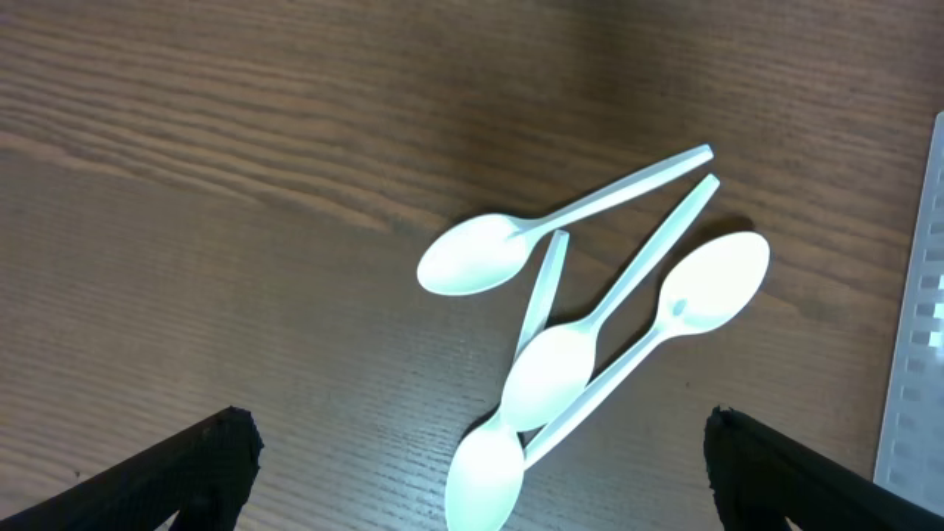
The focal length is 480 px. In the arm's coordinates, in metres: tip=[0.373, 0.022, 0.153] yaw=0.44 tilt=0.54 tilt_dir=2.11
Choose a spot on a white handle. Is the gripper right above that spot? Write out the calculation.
White handle: at (680, 220)
Where the gripper would land: (489, 353)
Error right in the picture: about 0.100 m
Error up in the picture: about 0.071 m
Picture right, in the arm's axes = (cos(yaw), sin(yaw)) = (cos(0.44), sin(0.44)) = (0.905, 0.426)
Picture up, in the arm's axes = (-sin(yaw), cos(yaw)) = (-0.426, 0.905)
Move = error right * picture right + error up * picture up = 0.100 * (0.905, 0.426) + 0.071 * (-0.426, 0.905) = (0.060, 0.107) m
Goal = tip + move = (0.373, 0.022) + (0.060, 0.107) = (0.433, 0.129) m
Distance to move = sqrt(0.060^2 + 0.107^2) = 0.123 m
Lined up (within 0.02 m)? 0.123 >= 0.02, so no
